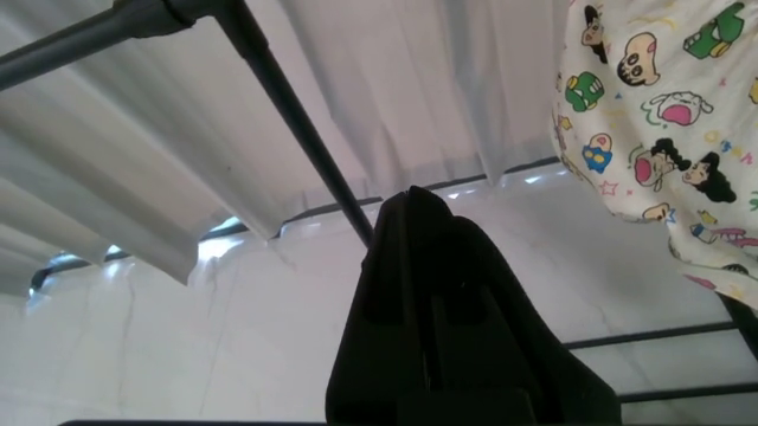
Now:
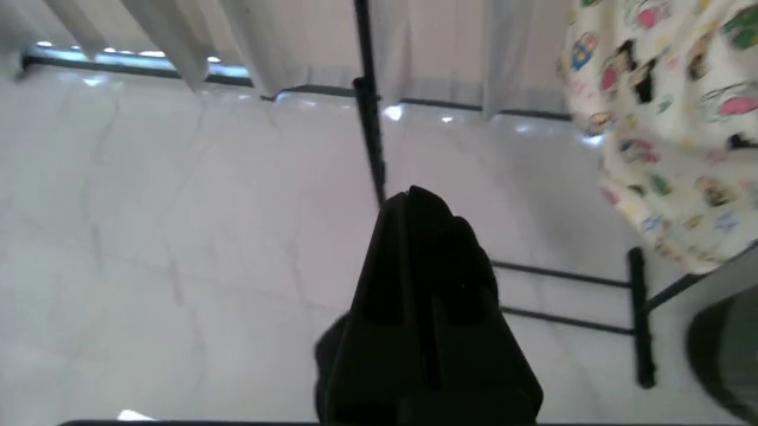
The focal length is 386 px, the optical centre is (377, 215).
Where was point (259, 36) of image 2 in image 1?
[246, 184]
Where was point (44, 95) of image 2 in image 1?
[64, 302]
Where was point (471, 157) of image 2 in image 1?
[495, 230]
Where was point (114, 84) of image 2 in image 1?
[126, 269]
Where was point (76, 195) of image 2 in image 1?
[114, 403]
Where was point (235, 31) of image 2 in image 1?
[221, 191]
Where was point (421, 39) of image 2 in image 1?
[401, 135]
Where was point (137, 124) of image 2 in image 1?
[156, 304]
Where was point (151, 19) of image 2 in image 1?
[141, 206]
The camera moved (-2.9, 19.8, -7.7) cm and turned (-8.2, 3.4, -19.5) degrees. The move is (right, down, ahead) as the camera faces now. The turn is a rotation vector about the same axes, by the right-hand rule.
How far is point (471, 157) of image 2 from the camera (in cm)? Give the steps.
Match in image 1: (495, 230)
Lens distortion: small
Without the rotation = (495, 230) rotated by (8.2, -3.4, 19.5) degrees = (468, 210)
Parallax in y = 210 - 157 = 53 px
Pixels from centre = 210 - 215 = -5 px
Depth = (focal length × move down - pixels from centre × move ahead) / parallax = (386 × 19.8 - (-5) × (-7.7)) / 53 = (7642.8 - 38.5) / 53 = 7604.3 / 53 = 143.5 cm
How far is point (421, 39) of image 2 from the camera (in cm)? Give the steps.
Match in image 1: (401, 135)
Lens distortion: small
Without the rotation = (401, 135) rotated by (8.2, -3.4, 19.5) degrees = (415, 86)
Parallax in y = 86 - 39 = 47 px
Pixels from centre = 86 - 215 = -129 px
Depth = (focal length × move down - pixels from centre × move ahead) / parallax = (386 × 19.8 - (-129) × (-7.7)) / 47 = (7642.8 - 993.3) / 47 = 6649.5 / 47 = 141.5 cm
